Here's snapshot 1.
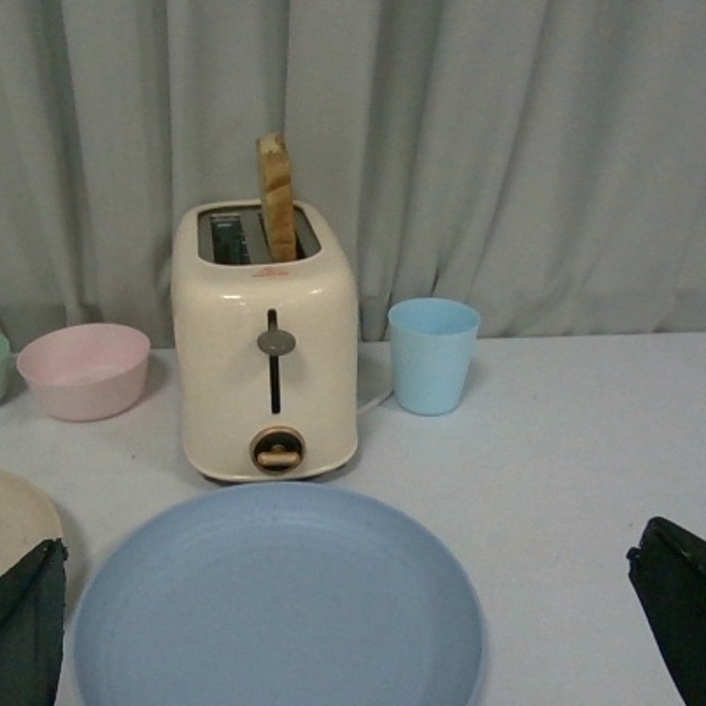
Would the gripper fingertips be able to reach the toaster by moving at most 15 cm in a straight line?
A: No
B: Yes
A
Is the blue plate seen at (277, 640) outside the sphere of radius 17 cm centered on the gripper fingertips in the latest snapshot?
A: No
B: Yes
B
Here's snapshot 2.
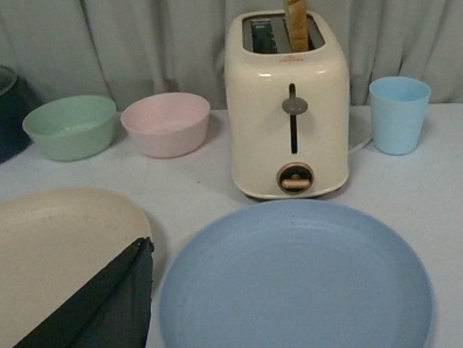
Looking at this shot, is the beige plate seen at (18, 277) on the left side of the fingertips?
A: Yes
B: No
A
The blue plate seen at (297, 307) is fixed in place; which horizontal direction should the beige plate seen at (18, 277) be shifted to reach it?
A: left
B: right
B
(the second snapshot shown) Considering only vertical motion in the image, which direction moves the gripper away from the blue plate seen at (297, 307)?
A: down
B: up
B
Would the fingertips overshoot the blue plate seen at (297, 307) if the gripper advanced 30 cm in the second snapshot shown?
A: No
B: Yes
B
